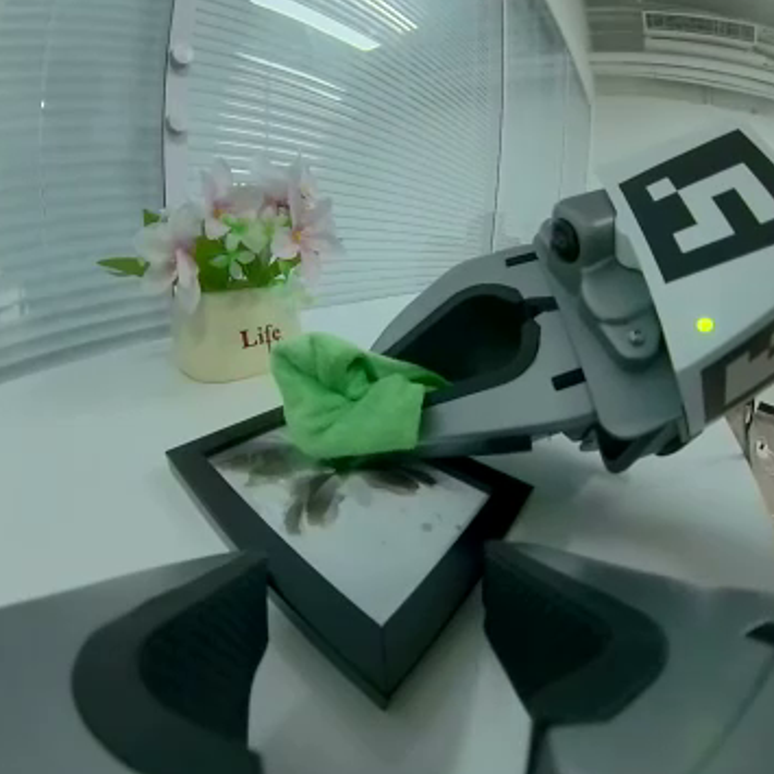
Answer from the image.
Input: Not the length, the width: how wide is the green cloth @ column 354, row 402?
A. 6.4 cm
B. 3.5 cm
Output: A
